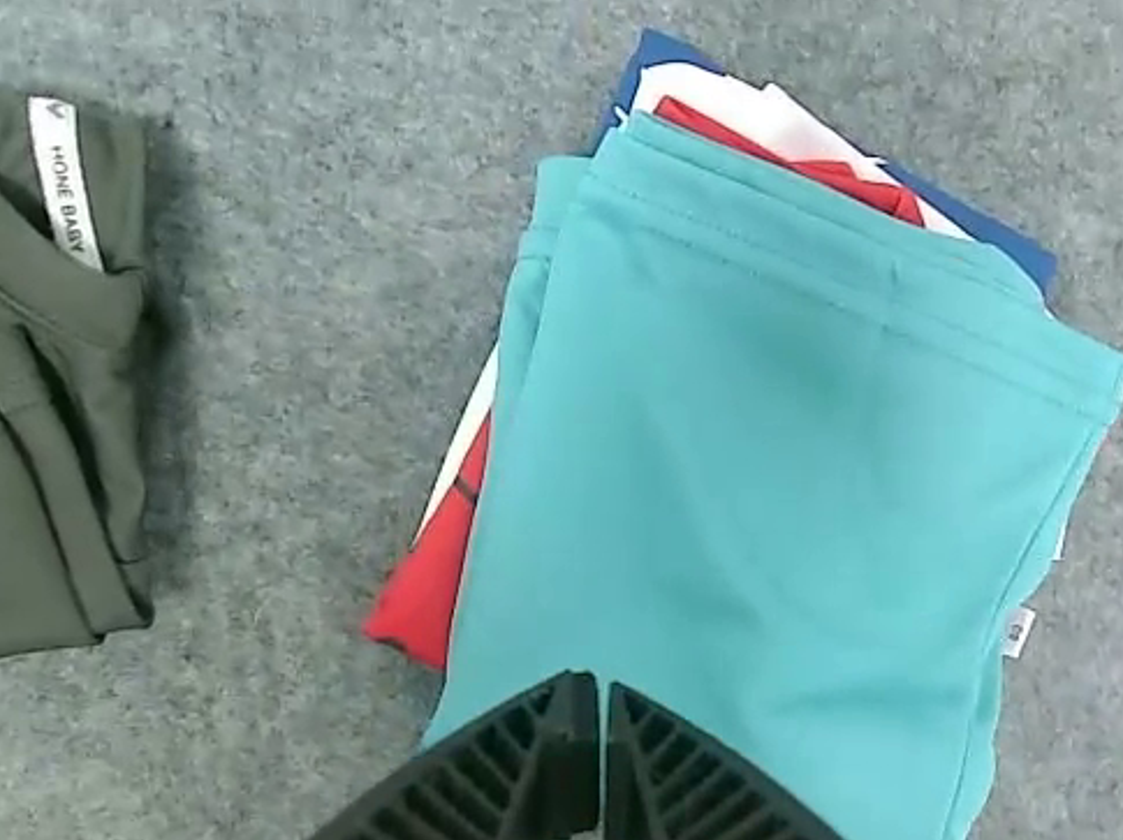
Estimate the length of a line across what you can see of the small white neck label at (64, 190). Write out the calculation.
True size: about 4.3 cm
Edges: (49, 99), (77, 261)
Size in the image = sqrt((77 - 49)^2 + (261 - 99)^2) = 164 px
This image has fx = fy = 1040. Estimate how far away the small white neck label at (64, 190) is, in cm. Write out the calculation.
Depth = focal length * true size / size in the image = 1040 * 4.3 / 164 = 27.3 cm
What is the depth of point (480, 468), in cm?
26.5
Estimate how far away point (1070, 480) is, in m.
0.263
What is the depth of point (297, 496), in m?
0.288
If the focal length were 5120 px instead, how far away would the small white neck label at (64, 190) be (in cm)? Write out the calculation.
Depth = focal length * true size / size in the image = 5120 * 4.3 / 164 = 134.2 cm
